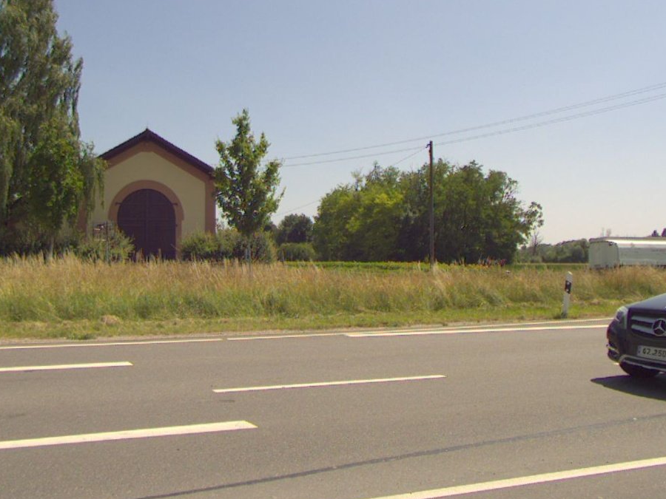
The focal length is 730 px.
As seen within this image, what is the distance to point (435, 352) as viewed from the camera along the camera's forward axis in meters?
10.5

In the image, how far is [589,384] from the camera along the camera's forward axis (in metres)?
8.62

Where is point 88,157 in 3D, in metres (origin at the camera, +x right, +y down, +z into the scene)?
(-12.30, -4.44, 35.35)

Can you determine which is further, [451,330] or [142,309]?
[142,309]

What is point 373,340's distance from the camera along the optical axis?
38.2 feet

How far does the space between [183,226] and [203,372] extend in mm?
37166

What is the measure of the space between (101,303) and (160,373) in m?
7.39

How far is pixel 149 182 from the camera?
43.8m

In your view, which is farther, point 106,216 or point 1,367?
point 106,216

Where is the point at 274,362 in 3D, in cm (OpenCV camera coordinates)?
(-75, 136, 910)

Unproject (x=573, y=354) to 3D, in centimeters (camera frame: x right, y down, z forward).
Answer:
(333, 143, 1084)

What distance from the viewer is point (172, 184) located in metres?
44.3

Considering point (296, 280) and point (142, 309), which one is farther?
point (296, 280)

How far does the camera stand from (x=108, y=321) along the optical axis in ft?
43.0

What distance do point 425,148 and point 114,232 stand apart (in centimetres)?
1658

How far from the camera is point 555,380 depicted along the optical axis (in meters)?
8.59

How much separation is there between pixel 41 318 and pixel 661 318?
1012cm

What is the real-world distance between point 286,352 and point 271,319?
434cm

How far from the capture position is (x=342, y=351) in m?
10.4

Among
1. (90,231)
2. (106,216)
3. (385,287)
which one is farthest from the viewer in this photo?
(106,216)

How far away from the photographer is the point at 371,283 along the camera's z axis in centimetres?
1869

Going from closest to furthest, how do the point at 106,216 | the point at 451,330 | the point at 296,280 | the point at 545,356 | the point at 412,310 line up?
the point at 545,356
the point at 451,330
the point at 412,310
the point at 296,280
the point at 106,216

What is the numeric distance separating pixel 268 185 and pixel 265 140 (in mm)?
1277
